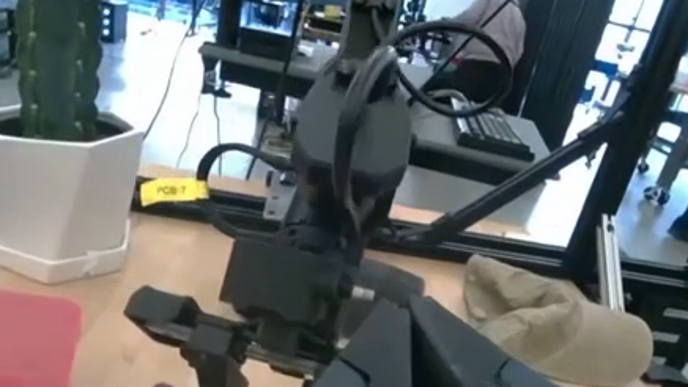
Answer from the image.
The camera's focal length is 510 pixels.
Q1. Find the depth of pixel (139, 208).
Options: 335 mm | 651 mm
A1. 651 mm

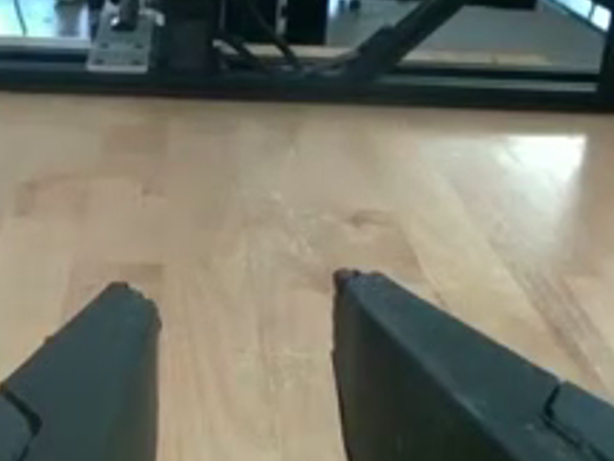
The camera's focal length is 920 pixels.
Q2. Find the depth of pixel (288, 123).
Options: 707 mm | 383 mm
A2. 707 mm

